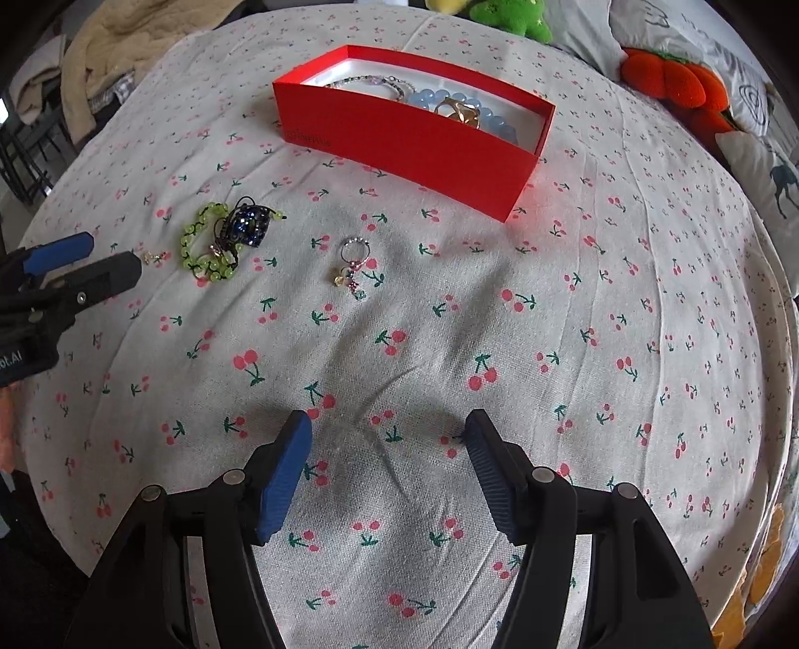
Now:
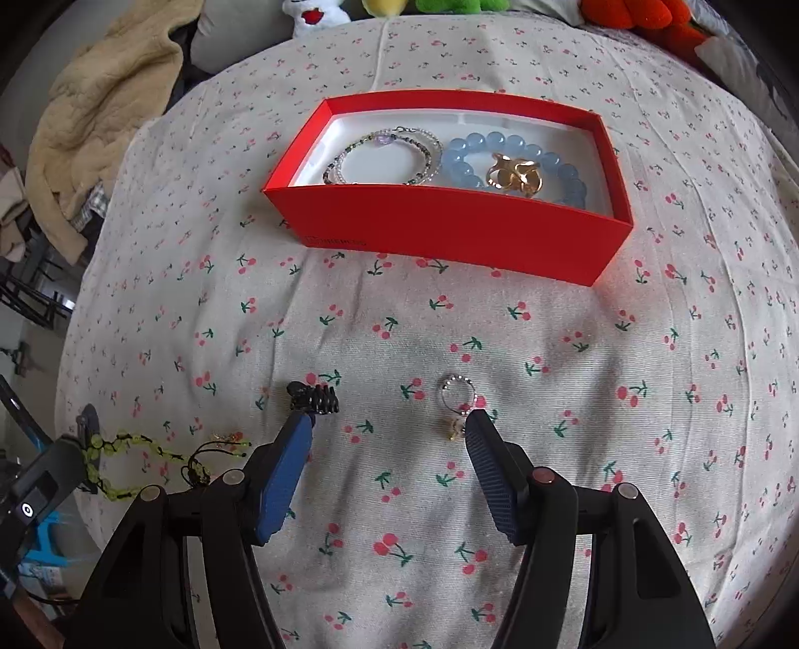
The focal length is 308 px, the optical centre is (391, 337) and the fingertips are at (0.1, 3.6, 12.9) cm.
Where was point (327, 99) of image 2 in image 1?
[349, 45]
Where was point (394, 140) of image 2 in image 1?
[383, 83]
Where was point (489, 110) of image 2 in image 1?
[465, 82]
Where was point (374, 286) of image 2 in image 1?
[323, 172]
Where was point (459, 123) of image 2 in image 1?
[438, 85]
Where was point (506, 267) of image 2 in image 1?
[432, 187]
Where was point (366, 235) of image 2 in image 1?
[333, 137]
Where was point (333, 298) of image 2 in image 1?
[289, 173]
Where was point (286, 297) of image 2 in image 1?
[254, 165]
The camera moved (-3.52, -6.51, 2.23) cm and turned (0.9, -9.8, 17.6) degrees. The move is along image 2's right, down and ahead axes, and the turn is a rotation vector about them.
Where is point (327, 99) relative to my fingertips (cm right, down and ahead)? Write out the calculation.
In image 1: (349, 45)
Lens distortion: too large to triangulate
Depth ≈ 16.0 cm
Right of the camera ≈ -4.3 cm
Down from the camera ≈ -16.3 cm
From the fingertips = (right, down, depth) - fingertips = (-4.3, -16.3, 16.0) - (0.1, 3.6, 12.9) = (-4.4, -19.9, 3.1) cm
Between the fingers? no
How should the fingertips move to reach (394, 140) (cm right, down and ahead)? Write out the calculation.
In image 1: (383, 83)
Lens distortion: too large to triangulate
Depth ≈ 16.0 cm
Right of the camera ≈ 0.2 cm
Down from the camera ≈ -12.0 cm
From the fingertips = (right, down, depth) - fingertips = (0.2, -12.0, 16.0) - (0.1, 3.6, 12.9) = (0.1, -15.6, 3.1) cm
Between the fingers? no
